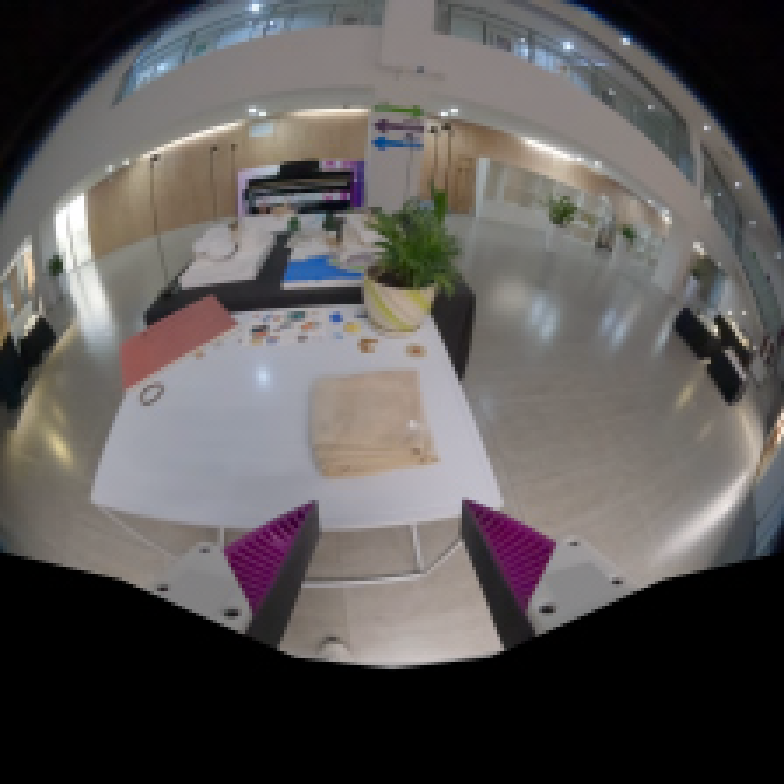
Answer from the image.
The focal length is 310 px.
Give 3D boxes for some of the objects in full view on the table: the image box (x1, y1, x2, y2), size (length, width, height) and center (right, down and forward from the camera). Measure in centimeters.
1. folded beige cloth: [312, 371, 438, 476]; [21.1, 20.7, 3.8]; [-3.8, 4.8, 55.7] cm

